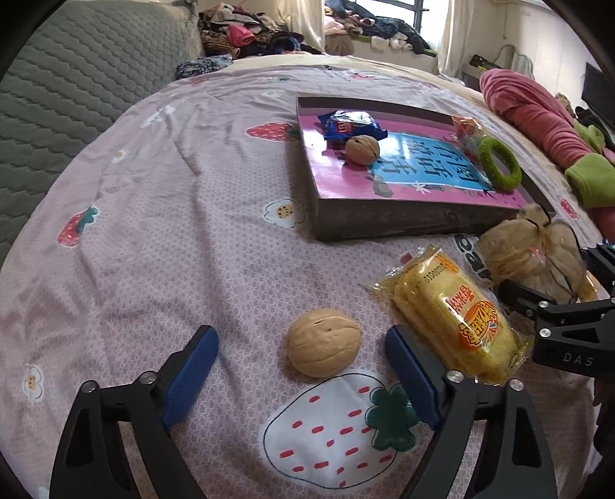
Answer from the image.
Which is further off, the surface at x=178, y=104 or the pink strawberry-print sheet at x=173, y=230? Tell me briefly. -> Probably the surface at x=178, y=104.
Point to a walnut, then give the depth in cm. -> x=324, y=342, 9.4cm
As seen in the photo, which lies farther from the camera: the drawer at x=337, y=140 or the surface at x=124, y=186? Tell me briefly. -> No drawer in view, so I can't say.
Compare the depth of the surface at x=329, y=186 and the yellow snack pack. Which is farther? Tell me briefly. -> The surface at x=329, y=186 sits farther back.
